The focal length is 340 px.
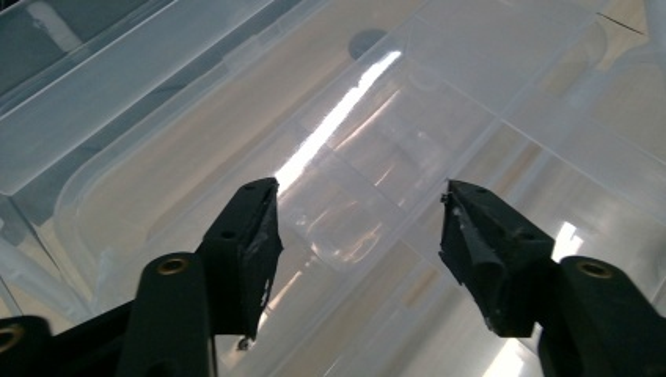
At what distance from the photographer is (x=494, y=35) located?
1.103 ft

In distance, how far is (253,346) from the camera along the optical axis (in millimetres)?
235

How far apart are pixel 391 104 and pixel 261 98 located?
12.0 cm

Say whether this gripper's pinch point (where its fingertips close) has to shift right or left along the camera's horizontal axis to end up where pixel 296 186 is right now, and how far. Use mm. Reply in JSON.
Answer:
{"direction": "left", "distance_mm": 40}

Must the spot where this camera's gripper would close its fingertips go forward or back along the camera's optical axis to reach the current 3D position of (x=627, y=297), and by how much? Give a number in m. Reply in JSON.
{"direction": "back", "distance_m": 0.055}

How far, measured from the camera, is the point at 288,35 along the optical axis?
1.128ft

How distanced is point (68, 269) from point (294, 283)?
177mm

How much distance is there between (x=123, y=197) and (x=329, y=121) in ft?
0.607

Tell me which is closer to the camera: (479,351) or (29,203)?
(479,351)

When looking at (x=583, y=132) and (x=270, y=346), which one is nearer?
(x=270, y=346)

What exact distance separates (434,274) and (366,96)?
6.53 inches

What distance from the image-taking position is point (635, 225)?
0.258 metres

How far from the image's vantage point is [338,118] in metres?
0.304

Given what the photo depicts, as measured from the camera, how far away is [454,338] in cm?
23.2

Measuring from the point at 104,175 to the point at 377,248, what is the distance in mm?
240

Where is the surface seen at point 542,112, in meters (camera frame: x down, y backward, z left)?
(-0.068, -0.300, -0.185)

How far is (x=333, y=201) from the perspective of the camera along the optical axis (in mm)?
274

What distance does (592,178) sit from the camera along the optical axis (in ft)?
0.898

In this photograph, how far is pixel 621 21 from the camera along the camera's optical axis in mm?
338

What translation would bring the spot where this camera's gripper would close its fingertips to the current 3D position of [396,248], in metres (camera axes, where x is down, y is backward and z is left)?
(0.038, -0.144, -0.038)

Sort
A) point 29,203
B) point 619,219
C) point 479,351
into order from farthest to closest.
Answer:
1. point 29,203
2. point 619,219
3. point 479,351

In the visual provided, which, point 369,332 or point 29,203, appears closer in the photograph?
point 369,332

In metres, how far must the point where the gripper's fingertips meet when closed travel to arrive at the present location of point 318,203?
0.162

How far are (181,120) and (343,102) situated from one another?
148 mm

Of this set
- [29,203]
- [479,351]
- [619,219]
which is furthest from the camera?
[29,203]

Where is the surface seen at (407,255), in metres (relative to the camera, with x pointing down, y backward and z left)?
(0.050, -0.255, -0.056)

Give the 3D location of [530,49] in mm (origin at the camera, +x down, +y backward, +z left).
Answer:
(-135, -328, -191)
